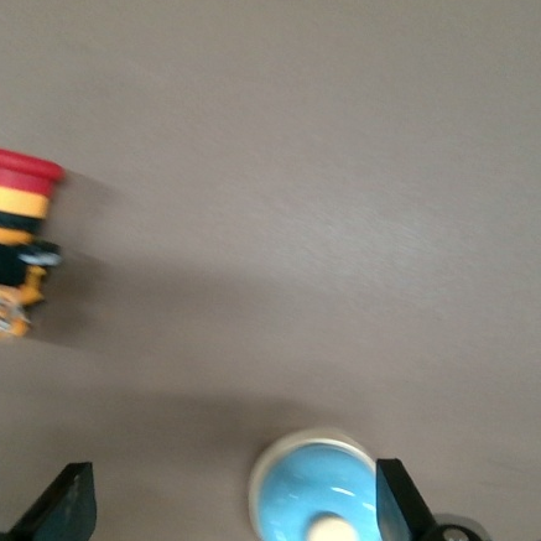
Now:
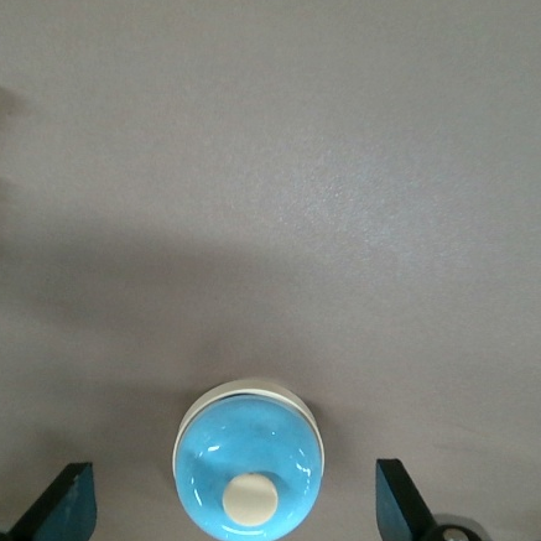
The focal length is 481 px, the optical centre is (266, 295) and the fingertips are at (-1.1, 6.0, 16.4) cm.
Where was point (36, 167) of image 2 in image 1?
[129, 249]
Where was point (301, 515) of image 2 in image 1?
out of view
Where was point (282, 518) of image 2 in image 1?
out of view
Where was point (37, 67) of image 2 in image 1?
[130, 164]
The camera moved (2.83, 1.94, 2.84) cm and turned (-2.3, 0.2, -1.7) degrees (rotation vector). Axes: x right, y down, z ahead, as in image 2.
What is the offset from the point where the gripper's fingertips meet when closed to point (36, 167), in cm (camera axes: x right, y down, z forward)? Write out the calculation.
Same point in image 1: (129, 249)
Lens distortion: small
Without the rotation = (129, 249) rotated by (2.3, -0.2, 1.7) degrees = (128, 225)
Disparity in x = 128 - 36 = 92 px
Pixels from centre = 128 - 266 = -138 px
Depth = (focal length * move right - pixels from centre * move ahead) / disparity = (481 * 2.83 - (-138) * 2.84) / 92 = (1361.23 - (-391.92)) / 92 = 1753.15 / 92 = 19.1 cm
Right of the camera = (x - centre x) * depth / focal length = (36 - 266) * 19.1 / 481 = -9.1 cm
Down from the camera = (y - centre y) * depth / focal length = (167 - 295) * 19.1 / 481 = -5.1 cm
From the fingertips = (right, down, depth) - fingertips = (-9.1, -5.1, 19.1) - (-1.1, 6.0, 16.4) = (-8.0, -11.1, 2.7) cm
Between the fingers? no
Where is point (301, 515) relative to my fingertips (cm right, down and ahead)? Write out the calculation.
Same point in image 1: out of view, so can't triangulate
Depth by eye ≈ 18.0 cm
Right of the camera = (x - centre x) * depth / focal length = (301 - 266) * 18.0 / 481 = 1.3 cm
Down from the camera = (y - centre y) * depth / focal length = (515 - 295) * 18.0 / 481 = 8.2 cm
From the fingertips = (right, down, depth) - fingertips = (1.3, 8.2, 18.0) - (-1.1, 6.0, 16.4) = (2.4, 2.2, 1.6) cm
Between the fingers? no
